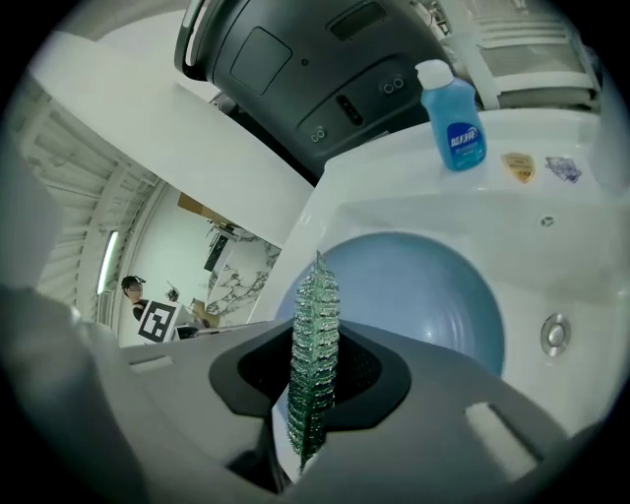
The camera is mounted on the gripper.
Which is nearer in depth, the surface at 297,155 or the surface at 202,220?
The surface at 297,155.
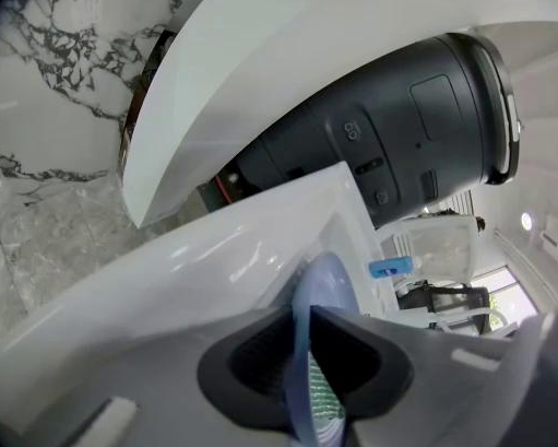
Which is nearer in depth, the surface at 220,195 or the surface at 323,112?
The surface at 323,112.
